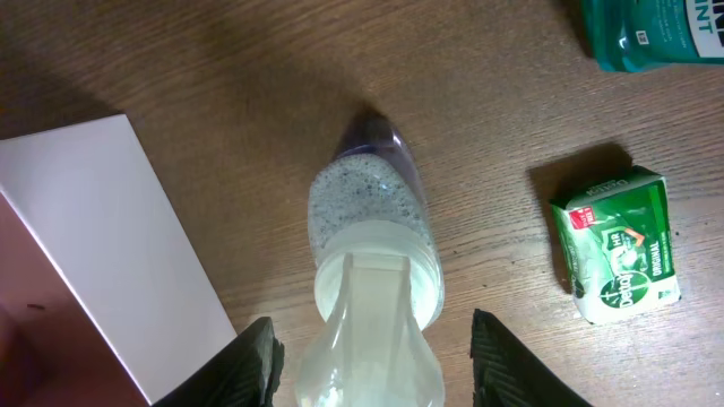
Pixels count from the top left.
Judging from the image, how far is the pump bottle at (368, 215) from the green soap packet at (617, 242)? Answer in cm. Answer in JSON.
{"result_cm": 16.3}
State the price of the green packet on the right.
Can't tell from the photo.
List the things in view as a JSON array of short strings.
["clear bottle with a white pump top", "green and white Dettol packet", "teal bottle", "open box with a white flap", "black gripper fingers", "wooden surface"]
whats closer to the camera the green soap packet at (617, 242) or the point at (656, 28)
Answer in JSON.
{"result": "point at (656, 28)"}
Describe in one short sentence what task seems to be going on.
The gripper seems to be lining up to grasp the bottle with the white top.
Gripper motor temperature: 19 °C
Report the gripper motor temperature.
19 °C
